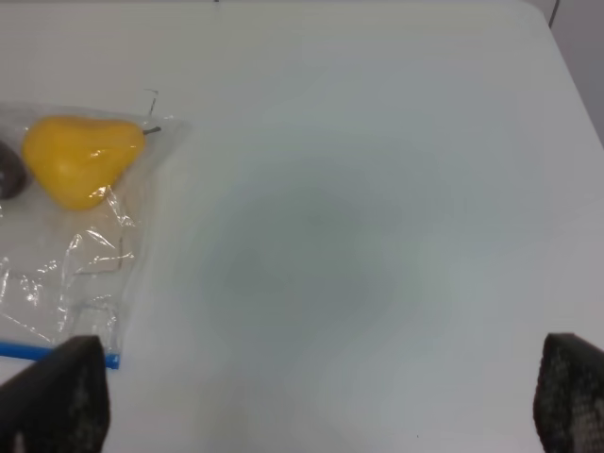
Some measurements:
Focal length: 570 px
How big is the sideways gap from the hand to the yellow fruit at [80, 156], and which way?
Answer: left 18.2 cm
Quick one: fingertip distance to the bag at [76, 274]?
Answer: ~38.6 cm
how far do I still have to push forward to be even with the yellow fruit at [80, 156]
Answer: ~35.4 cm
